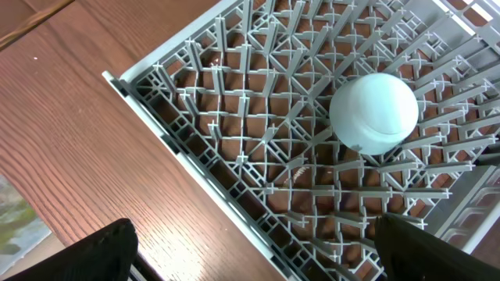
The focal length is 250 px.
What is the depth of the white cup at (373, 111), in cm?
33.2
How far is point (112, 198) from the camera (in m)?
0.374
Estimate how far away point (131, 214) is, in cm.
37.1
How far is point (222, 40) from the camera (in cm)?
40.9
